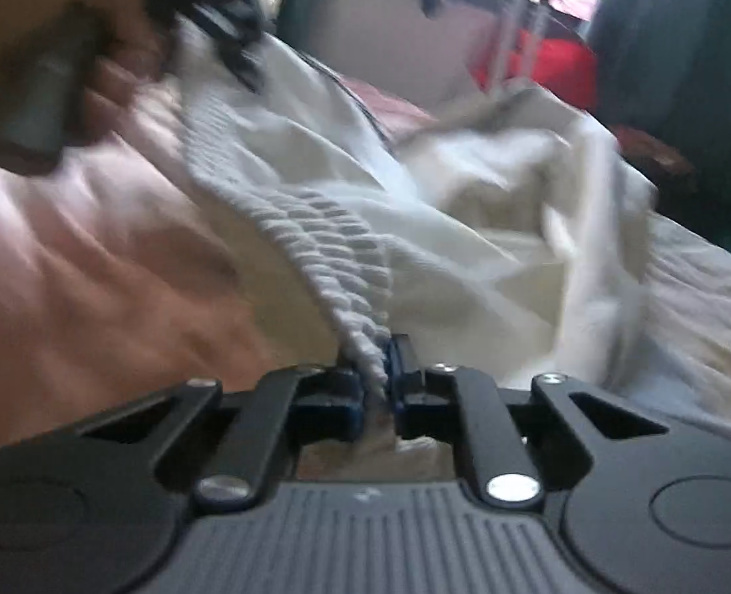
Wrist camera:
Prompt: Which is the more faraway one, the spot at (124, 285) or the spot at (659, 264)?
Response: spot at (659, 264)

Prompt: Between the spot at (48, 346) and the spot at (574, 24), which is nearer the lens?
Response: spot at (48, 346)

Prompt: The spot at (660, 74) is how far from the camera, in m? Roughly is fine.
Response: 1.3

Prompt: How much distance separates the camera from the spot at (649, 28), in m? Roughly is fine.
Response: 1.2

